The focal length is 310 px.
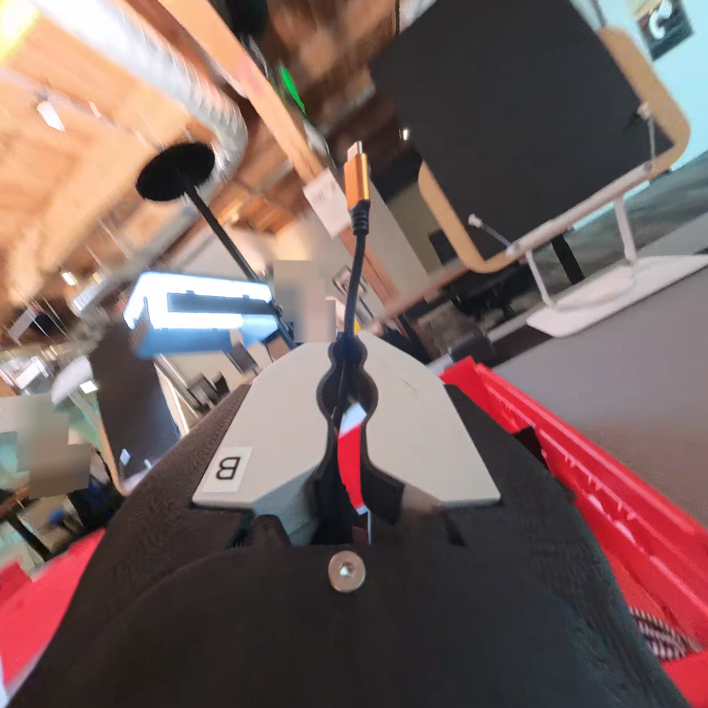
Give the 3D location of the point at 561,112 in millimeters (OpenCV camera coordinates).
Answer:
(319, -375, 491)

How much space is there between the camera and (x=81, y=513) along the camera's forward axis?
131.22 inches

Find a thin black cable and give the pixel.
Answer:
(352, 283)

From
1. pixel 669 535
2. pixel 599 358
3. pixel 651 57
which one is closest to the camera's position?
pixel 669 535

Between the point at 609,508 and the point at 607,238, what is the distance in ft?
13.019

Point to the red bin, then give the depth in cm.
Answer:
[582,468], 19.2 cm

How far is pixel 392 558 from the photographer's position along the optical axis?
0.168 ft

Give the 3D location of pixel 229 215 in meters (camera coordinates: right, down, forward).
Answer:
(-1.899, -2.084, 4.686)

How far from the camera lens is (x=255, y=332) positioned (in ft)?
2.723

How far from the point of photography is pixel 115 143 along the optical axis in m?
2.840

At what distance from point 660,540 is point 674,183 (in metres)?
5.016

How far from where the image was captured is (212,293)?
2.178ft

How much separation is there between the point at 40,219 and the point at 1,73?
6.755 feet

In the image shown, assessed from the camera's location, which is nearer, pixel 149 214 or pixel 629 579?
pixel 629 579

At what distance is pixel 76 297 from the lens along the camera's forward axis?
3.684 meters

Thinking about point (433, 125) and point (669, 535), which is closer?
point (669, 535)

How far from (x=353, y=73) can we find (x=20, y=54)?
369.1cm

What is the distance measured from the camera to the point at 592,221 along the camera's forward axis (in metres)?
4.033

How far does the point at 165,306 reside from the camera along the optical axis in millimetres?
576
